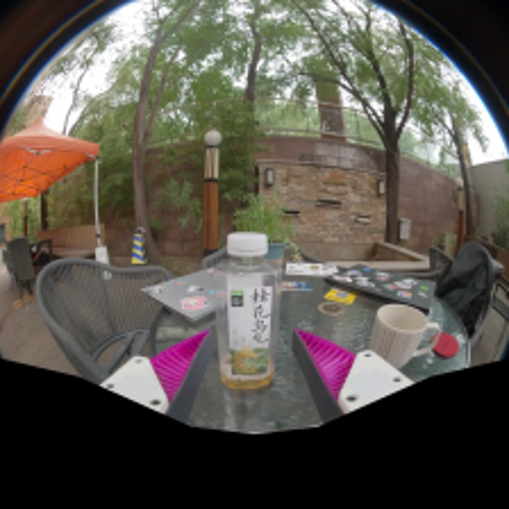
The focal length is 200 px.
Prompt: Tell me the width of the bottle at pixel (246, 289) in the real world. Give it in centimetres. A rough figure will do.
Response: 6

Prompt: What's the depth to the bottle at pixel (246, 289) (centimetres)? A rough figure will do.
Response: 19

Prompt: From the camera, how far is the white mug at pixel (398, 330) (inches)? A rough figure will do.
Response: 7

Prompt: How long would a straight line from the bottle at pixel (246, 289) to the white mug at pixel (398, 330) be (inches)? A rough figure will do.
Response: 8

